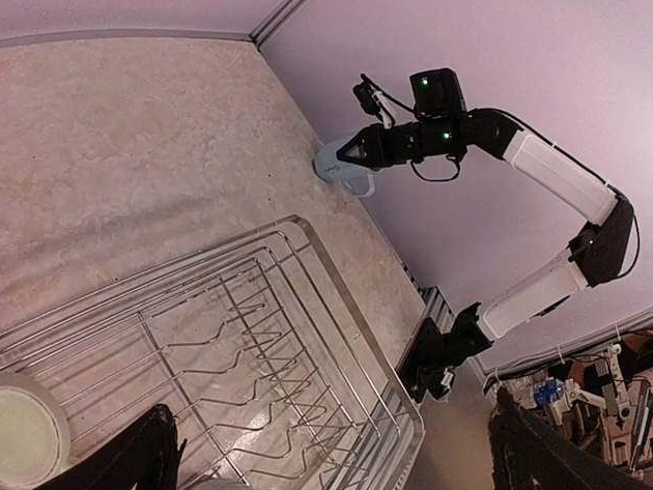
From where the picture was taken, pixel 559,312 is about 70.5 cm away.
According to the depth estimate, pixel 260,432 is 37.2 cm from the camera.
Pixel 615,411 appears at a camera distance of 66.5 cm.
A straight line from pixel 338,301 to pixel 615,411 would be 80.3 cm long.
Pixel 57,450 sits 13.8 cm from the camera.
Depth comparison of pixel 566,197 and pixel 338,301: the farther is pixel 338,301.
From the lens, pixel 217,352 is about 38.0 cm away.
